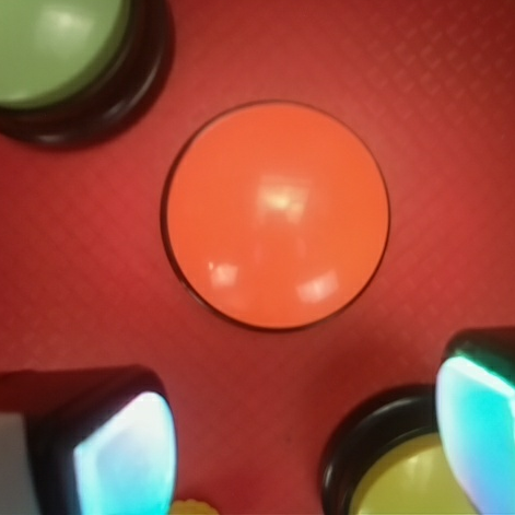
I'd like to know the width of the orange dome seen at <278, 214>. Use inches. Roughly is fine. 3 in
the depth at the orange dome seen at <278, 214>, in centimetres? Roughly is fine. 12 cm
